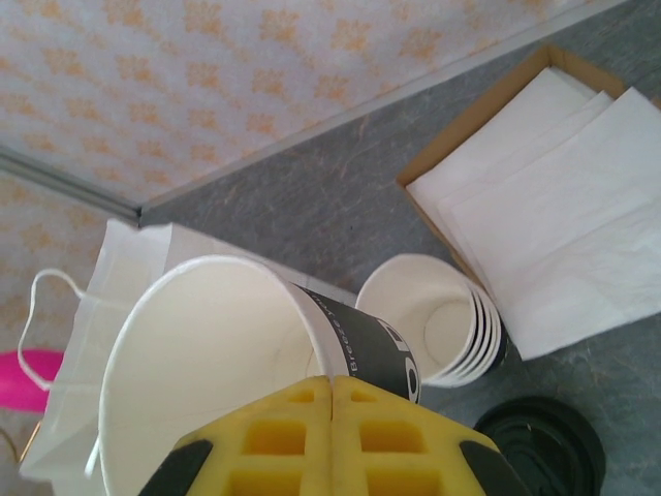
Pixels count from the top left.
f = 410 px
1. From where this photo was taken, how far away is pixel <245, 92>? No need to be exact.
~61 centimeters.
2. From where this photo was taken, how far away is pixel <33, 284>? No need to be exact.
~71 centimeters.
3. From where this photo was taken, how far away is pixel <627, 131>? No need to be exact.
~36 centimeters.
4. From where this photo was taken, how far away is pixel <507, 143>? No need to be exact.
~44 centimeters.
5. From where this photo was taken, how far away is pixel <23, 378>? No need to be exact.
~49 centimeters.
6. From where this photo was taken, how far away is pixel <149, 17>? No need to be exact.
~50 centimeters.
